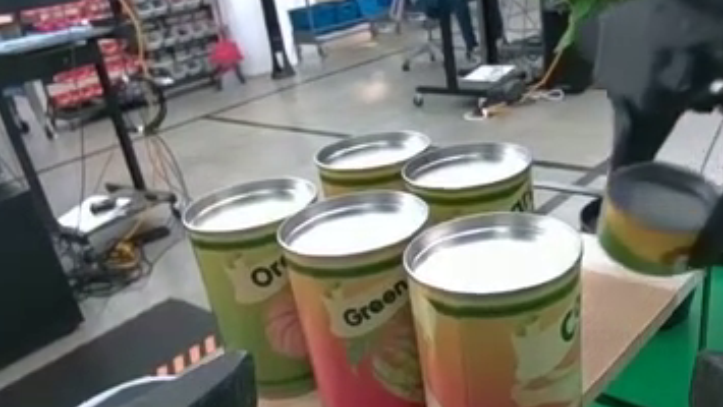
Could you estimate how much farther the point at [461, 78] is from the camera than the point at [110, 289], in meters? 1.99m
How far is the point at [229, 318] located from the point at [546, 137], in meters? 3.56m
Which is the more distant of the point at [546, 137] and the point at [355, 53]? The point at [355, 53]
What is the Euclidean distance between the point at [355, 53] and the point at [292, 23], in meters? 0.65m
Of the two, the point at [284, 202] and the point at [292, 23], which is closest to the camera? The point at [284, 202]
